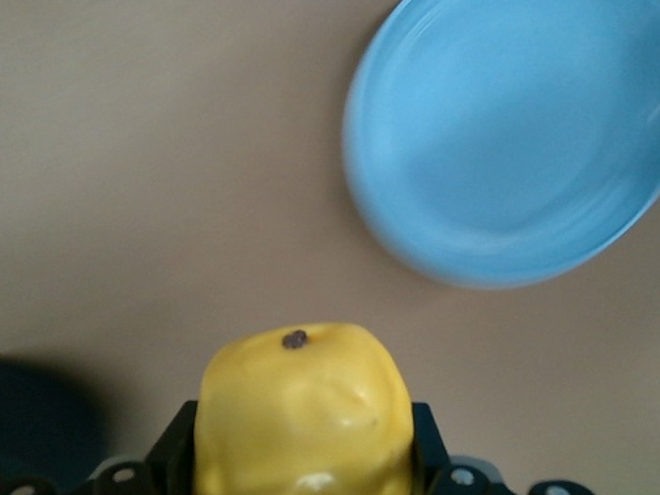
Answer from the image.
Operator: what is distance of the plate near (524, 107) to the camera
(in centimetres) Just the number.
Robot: 30.5
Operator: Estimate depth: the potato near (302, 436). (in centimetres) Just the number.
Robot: 12.4
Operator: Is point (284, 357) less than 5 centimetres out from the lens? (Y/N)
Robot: N
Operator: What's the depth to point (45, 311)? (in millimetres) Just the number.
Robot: 370
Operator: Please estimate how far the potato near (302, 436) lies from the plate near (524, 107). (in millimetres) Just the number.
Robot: 257
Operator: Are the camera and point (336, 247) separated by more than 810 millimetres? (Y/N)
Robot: N
